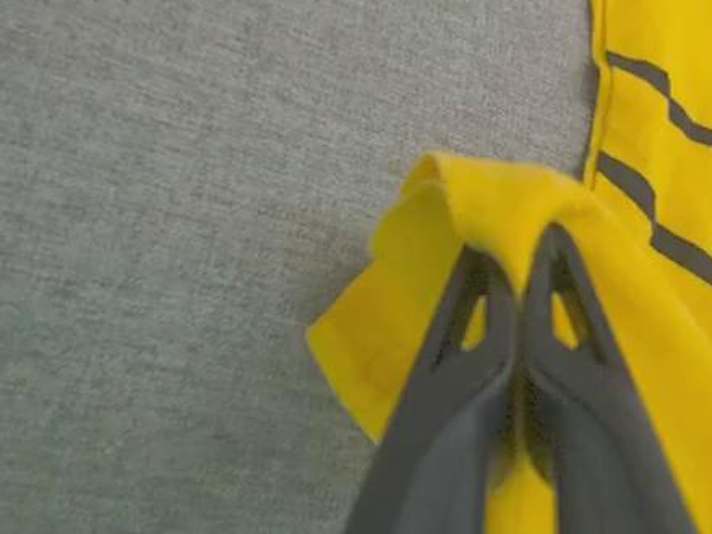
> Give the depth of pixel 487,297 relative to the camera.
Somewhere near 89 mm.
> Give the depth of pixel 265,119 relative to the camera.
Somewhere near 151 mm.
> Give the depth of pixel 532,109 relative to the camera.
Somewhere near 176 mm.
